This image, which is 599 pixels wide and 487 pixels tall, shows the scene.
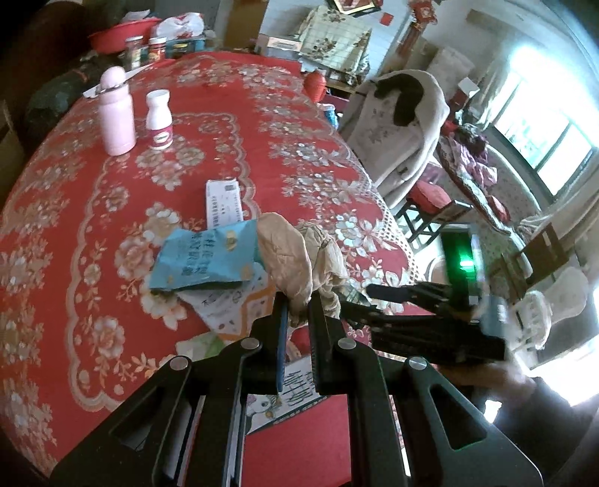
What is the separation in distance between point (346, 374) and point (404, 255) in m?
0.351

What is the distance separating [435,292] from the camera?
0.223 metres

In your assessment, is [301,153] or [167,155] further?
[301,153]

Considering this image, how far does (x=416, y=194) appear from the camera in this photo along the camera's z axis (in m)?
1.423

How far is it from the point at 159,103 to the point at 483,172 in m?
2.936

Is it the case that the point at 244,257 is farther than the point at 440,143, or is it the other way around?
the point at 440,143

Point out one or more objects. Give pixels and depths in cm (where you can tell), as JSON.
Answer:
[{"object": "bright window", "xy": [542, 138]}, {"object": "crumpled beige paper wad", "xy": [286, 258], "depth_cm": 12.4}, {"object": "chair", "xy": [404, 124], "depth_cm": 70.2}, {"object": "round table", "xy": [112, 232], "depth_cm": 23.9}]

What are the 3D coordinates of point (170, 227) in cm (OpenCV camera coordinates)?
(-16.7, -2.4, 27.3)

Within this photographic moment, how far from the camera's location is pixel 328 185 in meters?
0.416

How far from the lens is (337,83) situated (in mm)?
2471

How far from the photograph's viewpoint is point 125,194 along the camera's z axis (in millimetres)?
276

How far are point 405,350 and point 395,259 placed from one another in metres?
0.228

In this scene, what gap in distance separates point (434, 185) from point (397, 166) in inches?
38.13

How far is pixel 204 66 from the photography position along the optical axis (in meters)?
0.576

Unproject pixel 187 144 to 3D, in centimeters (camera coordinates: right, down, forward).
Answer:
(-20.8, -19.0, 37.4)

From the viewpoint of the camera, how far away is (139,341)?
0.613 ft

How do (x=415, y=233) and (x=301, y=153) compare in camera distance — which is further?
(x=415, y=233)

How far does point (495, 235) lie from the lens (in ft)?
5.286
